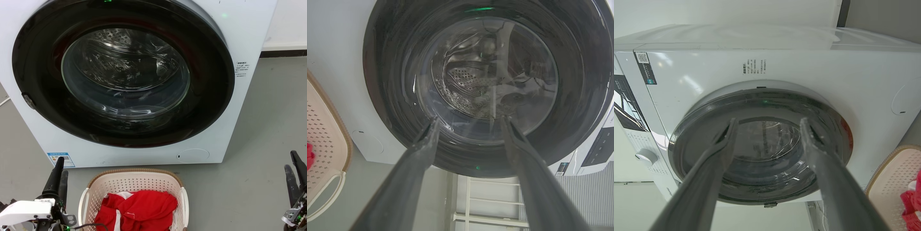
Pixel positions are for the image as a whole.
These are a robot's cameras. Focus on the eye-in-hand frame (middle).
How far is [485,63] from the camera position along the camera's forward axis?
345mm

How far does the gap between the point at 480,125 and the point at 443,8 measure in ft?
0.946

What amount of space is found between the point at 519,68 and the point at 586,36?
0.426 ft

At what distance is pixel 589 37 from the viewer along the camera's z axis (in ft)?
0.703

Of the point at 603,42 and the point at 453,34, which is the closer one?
the point at 603,42

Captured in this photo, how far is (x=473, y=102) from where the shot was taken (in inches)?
16.34

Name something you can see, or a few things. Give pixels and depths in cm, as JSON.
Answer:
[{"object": "basket", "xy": [312, 128], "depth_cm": 39.8}]

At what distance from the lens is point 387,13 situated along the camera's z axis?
26.7 centimetres

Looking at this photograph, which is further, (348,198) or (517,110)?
(348,198)

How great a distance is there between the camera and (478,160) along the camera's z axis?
42.6cm

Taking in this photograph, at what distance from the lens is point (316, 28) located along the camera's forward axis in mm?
352

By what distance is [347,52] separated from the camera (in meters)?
0.369

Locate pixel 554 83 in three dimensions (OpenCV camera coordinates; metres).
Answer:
(0.187, -0.063, 0.293)

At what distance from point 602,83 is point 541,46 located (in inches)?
4.98

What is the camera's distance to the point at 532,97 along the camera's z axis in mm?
346

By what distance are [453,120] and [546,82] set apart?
253mm

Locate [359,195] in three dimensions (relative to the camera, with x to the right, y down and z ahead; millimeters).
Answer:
(-379, 298, 610)

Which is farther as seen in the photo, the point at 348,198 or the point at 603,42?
the point at 348,198
